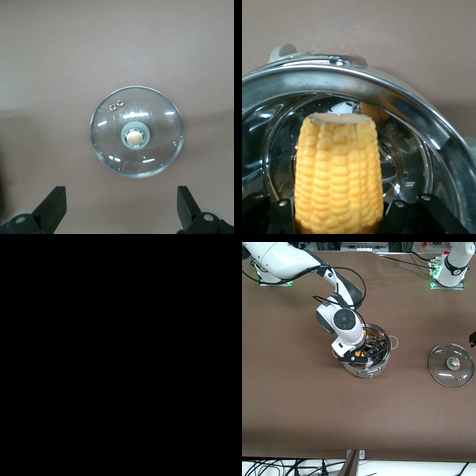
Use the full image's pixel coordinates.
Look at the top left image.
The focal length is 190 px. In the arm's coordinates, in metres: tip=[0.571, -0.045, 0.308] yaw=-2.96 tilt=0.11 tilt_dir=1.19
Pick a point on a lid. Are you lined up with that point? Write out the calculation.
Lid: at (137, 130)
Where the gripper would land: (137, 123)
Offset right in the picture ≈ 0.001 m
Offset up in the picture ≈ -0.017 m
Picture right, in the arm's axes = (cos(yaw), sin(yaw)) = (cos(-2.96), sin(-2.96)) = (-0.984, -0.181)
Picture up, in the arm's axes = (-sin(yaw), cos(yaw)) = (0.181, -0.984)
Move = offset right × picture right + offset up × picture up = 0.001 × (-0.984, -0.181) + (-0.017) × (0.181, -0.984) = (-0.004, 0.017) m
Target = tip + move = (0.571, -0.045) + (-0.004, 0.017) = (0.567, -0.028) m
Distance to move = √((-0.004)² + 0.017²) = 0.017 m
Lined up (within 0.02 m)? 0.017 < 0.02, so yes
